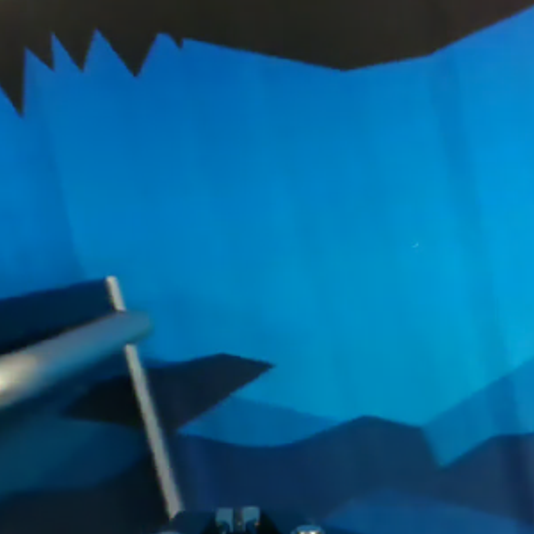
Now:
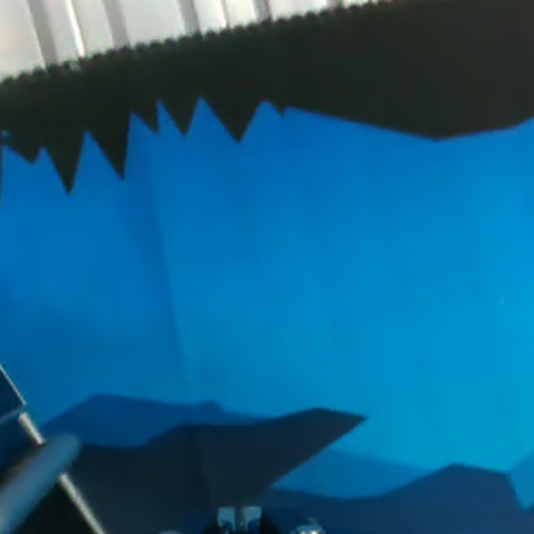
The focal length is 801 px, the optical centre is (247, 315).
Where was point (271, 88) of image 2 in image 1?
[166, 18]
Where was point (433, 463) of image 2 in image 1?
[342, 415]
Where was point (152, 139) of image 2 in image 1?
[49, 75]
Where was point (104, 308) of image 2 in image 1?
[9, 249]
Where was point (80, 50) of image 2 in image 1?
out of view
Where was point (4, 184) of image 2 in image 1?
out of view
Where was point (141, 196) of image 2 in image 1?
[41, 134]
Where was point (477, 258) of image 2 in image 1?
[391, 196]
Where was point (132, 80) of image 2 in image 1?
[28, 13]
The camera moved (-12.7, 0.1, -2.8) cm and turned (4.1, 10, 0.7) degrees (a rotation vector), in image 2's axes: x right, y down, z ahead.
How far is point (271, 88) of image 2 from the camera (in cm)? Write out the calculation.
Same point in image 1: (166, 18)
Lens distortion: small
With the camera's turn undone = (166, 18) rotated by (-4.1, -10, -0.7) degrees = (21, 75)
Disparity in x = 21 - 271 = -250 px
Pixels from centre = 21 - 247 = -226 px
Depth = (focal length * move right - pixels from centre * move ahead) / disparity = (801 * (-12.7) - (-226) * (-2.8)) / (-250) = (-10172.7 - 632.8) / (-250) = -10805.5 / (-250) = 43.2 cm
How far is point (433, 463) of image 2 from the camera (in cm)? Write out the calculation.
Same point in image 1: (342, 415)
Lens distortion: small
With the camera's turn undone = (342, 415) rotated by (-4.1, -10, -0.7) degrees = (204, 473)
Disparity in x = 204 - 433 = -229 px
Pixels from centre = 204 - 247 = -43 px
Depth = (focal length * move right - pixels from centre * move ahead) / disparity = (801 * (-12.7) - (-43) * (-2.8)) / (-229) = (-10172.7 - 120.4) / (-229) = -10293.1 / (-229) = 44.9 cm
